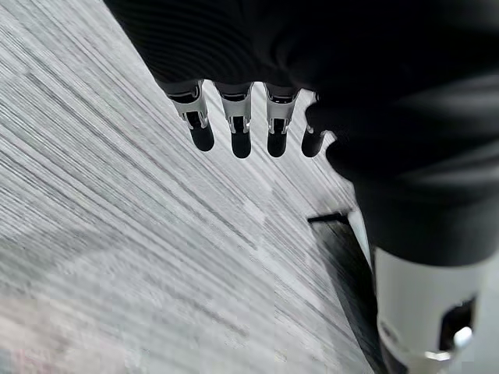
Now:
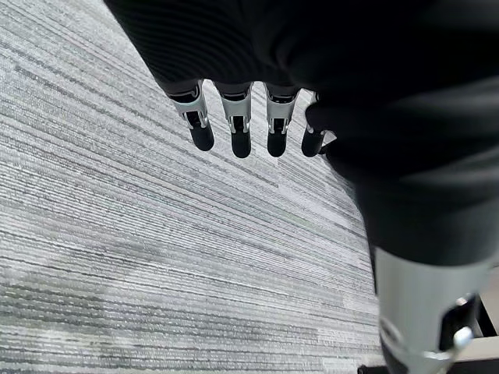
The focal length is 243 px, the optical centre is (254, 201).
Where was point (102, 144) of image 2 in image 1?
[82, 168]
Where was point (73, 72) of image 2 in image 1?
[86, 92]
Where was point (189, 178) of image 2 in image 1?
[163, 222]
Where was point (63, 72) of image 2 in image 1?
[75, 90]
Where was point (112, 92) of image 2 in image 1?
[118, 120]
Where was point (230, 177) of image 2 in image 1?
[209, 231]
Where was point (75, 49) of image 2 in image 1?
[97, 72]
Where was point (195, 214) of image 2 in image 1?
[154, 265]
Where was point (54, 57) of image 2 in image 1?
[73, 74]
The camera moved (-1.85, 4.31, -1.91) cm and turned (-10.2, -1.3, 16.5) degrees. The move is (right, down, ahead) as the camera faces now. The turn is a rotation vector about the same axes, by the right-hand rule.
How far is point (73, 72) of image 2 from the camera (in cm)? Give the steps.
In image 1: (86, 92)
Lens distortion: small
With the camera's turn undone = (86, 92) rotated by (10.2, 1.3, -16.5) degrees = (49, 96)
Disparity in x = 49 - 73 = -24 px
Pixels from centre = 49 - 254 = -205 px
Depth = (focal length * move right - pixels from centre * move ahead) / disparity = (243 * (-1.85) - (-205) * (-1.91)) / (-24) = (-449.55 - 391.55) / (-24) = -841.1 / (-24) = 35.0 cm
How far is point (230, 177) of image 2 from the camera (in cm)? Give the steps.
In image 1: (209, 231)
Lens distortion: small
With the camera's turn undone = (209, 231) rotated by (10.2, 1.3, -16.5) degrees = (219, 199)
Disparity in y = 199 - 177 = 22 px
Pixels from centre = 199 - 201 = -2 px
Depth = (focal length * move down - pixels from centre * move ahead) / disparity = (243 * 4.31 - (-2) * (-1.91)) / 22 = (1047.33 - 3.82) / 22 = 1043.51 / 22 = 47.4 cm
